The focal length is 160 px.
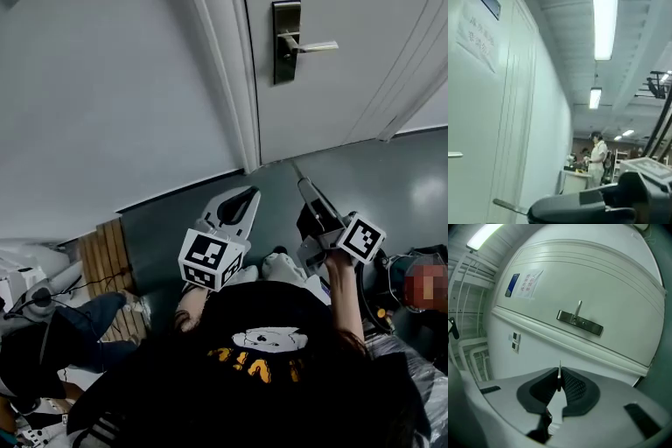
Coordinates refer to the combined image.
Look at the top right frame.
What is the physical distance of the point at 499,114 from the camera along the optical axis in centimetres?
81.4

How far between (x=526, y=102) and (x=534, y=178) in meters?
0.857

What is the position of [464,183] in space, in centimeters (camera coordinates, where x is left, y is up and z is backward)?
(35.4, -27.9, -52.9)

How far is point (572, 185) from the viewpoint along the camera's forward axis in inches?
120.52

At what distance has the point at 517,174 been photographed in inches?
41.72

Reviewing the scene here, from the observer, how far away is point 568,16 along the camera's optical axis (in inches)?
74.84

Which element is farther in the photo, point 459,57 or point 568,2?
point 568,2

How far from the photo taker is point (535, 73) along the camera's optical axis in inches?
58.16

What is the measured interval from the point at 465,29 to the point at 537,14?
3.922ft

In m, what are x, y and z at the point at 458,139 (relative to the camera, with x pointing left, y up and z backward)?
(0.352, -0.090, -0.503)

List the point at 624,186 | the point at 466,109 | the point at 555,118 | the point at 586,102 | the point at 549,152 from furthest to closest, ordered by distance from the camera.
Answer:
the point at 586,102
the point at 555,118
the point at 549,152
the point at 466,109
the point at 624,186

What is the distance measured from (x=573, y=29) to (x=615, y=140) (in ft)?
12.327

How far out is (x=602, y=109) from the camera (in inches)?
173.01

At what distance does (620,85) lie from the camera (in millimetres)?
3594

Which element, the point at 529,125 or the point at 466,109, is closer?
the point at 466,109

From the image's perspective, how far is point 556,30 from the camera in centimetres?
210.7

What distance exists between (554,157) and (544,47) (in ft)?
5.108
